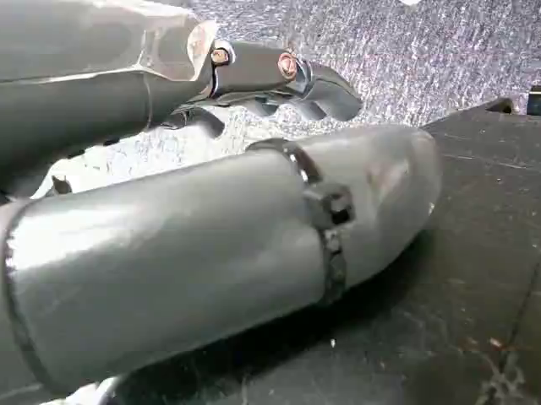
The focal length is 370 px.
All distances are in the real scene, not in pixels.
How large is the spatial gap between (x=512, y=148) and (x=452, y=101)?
0.60 meters

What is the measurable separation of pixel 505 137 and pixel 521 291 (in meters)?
0.07

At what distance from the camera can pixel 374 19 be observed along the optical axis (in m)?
0.71

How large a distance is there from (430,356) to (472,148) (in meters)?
0.07

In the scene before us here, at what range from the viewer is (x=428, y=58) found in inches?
25.45

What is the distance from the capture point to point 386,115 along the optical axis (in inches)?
26.94

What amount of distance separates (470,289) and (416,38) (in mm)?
721

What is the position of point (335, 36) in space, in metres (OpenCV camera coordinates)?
(0.132, -0.340, 0.756)

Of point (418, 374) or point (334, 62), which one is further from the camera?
point (334, 62)

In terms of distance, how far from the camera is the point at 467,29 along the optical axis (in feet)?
2.00

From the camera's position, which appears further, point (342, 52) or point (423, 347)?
point (342, 52)

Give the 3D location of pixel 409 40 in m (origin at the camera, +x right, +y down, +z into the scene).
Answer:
(0.251, -0.294, 0.669)

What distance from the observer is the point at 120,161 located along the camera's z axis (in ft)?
3.66

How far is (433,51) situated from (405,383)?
2.352ft

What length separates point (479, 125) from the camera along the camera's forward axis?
12.1 centimetres

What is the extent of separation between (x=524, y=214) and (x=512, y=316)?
27 millimetres

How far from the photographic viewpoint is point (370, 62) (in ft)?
2.32

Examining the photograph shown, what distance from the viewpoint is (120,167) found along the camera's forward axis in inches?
43.80

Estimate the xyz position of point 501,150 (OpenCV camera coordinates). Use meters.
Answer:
(0.059, -0.013, 0.095)

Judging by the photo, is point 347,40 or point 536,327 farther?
point 347,40

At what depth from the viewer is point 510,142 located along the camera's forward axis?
0.10m
